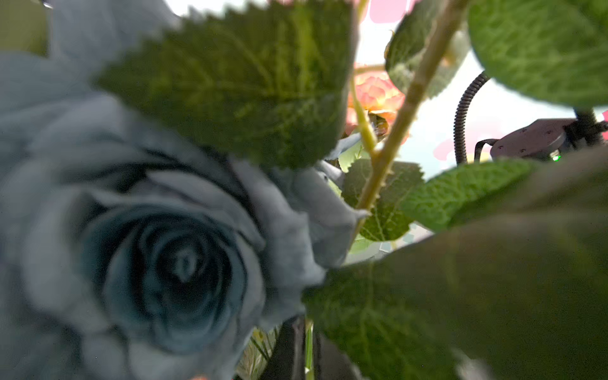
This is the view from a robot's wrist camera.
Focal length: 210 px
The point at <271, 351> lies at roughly 6.2cm from the camera.
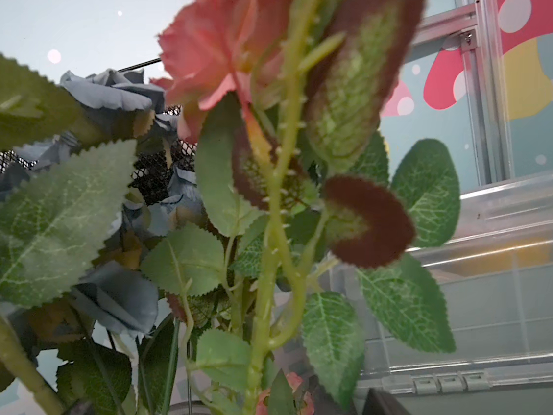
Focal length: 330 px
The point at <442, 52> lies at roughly 61.0cm from the camera.
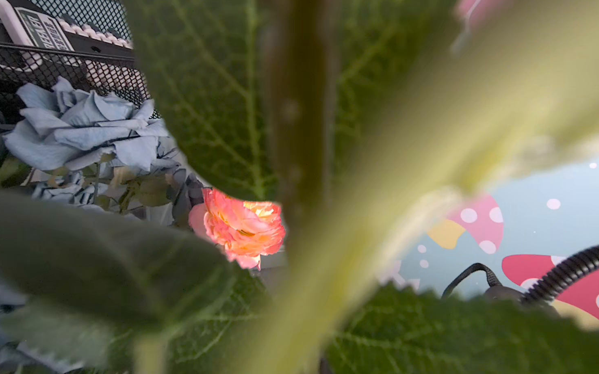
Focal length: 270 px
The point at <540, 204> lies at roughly 52.5cm from the camera.
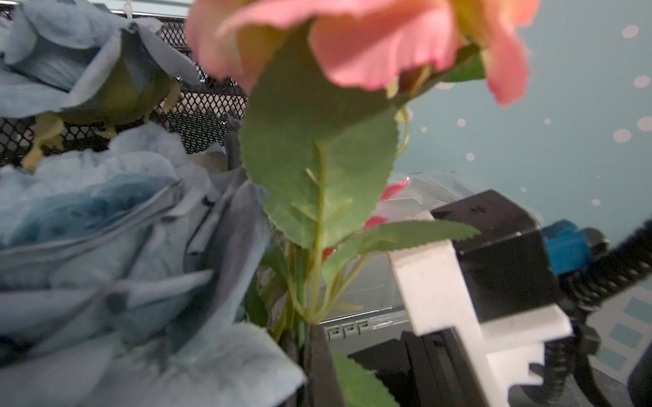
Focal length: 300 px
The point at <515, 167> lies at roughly 56.1cm from the camera.
